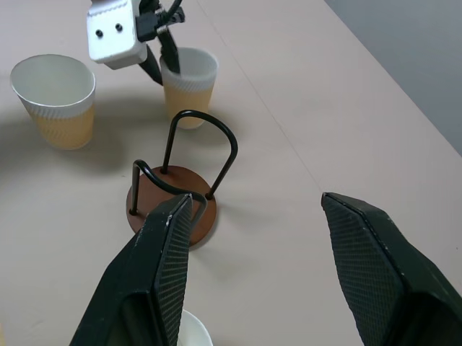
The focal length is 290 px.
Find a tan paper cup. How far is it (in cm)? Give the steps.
Pixel: (53, 86)
Opposite edges: (31, 116), (95, 77)
Apparent size = sqrt((95 - 31)^2 + (116 - 77)^2) = 75 px
Actual size: about 7.5 cm
Distance = focal length * actual size / apparent size = 290 * 7.5 / 75 = 29.0 cm
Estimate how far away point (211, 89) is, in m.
0.362
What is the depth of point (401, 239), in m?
0.069
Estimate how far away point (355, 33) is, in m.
0.721
